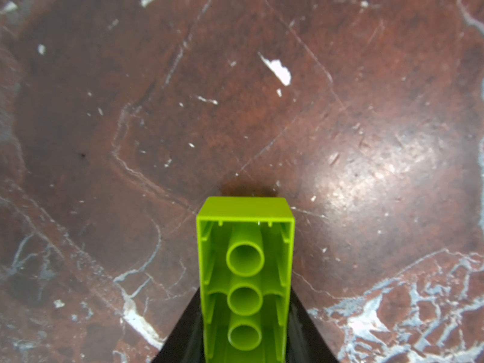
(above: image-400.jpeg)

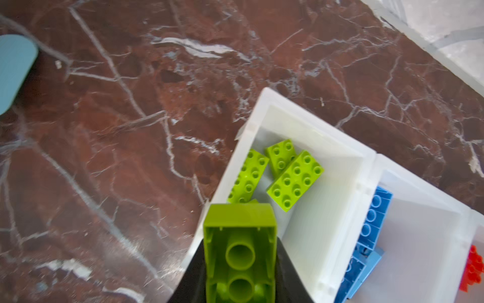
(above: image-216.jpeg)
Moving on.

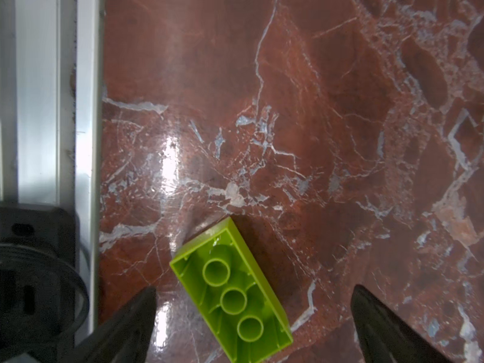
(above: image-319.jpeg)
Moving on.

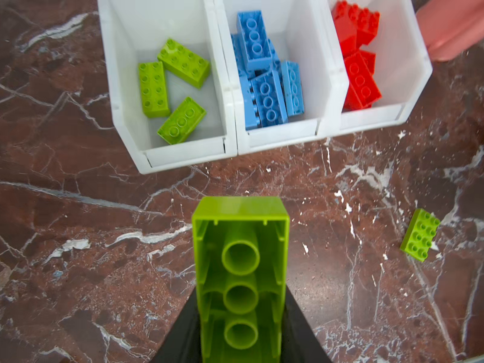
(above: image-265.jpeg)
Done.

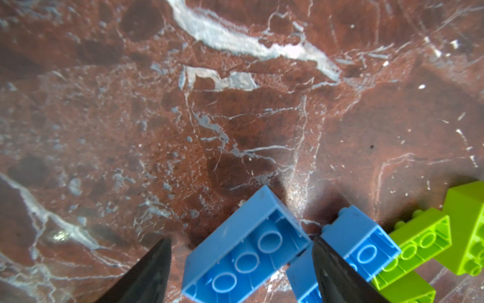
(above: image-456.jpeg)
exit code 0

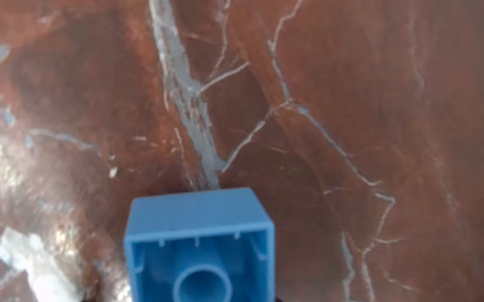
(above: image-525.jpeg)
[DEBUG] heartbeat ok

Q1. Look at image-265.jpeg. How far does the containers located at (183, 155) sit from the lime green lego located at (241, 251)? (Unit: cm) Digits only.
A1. 18.7

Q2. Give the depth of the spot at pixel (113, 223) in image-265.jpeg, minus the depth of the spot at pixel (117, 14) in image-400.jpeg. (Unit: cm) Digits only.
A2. 18.4

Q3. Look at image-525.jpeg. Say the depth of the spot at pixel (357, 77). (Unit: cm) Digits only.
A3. 9.6

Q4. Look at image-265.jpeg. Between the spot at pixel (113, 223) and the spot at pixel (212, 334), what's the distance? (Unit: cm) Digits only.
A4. 23.5

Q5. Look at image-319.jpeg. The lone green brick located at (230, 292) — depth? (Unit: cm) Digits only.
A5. 10.1

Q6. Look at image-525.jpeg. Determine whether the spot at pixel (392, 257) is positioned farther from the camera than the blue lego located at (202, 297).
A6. yes

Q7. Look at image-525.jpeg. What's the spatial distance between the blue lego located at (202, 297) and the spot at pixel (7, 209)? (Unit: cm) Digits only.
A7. 5.7

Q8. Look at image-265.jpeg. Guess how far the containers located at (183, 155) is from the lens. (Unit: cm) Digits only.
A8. 24.3

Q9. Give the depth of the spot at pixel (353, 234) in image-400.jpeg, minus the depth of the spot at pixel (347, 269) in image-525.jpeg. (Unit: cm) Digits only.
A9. -2.5

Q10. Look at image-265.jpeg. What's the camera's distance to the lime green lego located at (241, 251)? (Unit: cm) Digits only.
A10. 7.8

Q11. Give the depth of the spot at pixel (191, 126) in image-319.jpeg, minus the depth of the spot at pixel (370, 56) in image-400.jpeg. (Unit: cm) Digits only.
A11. 4.2

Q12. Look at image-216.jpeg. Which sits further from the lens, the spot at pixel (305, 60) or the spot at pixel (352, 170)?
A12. spot at pixel (305, 60)

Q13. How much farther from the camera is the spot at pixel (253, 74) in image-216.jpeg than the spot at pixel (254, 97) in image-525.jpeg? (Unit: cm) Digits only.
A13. 13.3

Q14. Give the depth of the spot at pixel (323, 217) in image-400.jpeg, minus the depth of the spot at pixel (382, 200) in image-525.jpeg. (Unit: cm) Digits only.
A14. -2.1

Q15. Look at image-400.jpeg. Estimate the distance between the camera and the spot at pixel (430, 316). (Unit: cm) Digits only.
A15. 9.2

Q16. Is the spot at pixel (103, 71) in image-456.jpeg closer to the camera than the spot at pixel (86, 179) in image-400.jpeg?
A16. yes

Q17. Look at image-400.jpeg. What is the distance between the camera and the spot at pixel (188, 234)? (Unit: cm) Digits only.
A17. 9.8

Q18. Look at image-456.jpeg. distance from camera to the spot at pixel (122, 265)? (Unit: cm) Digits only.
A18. 10.2

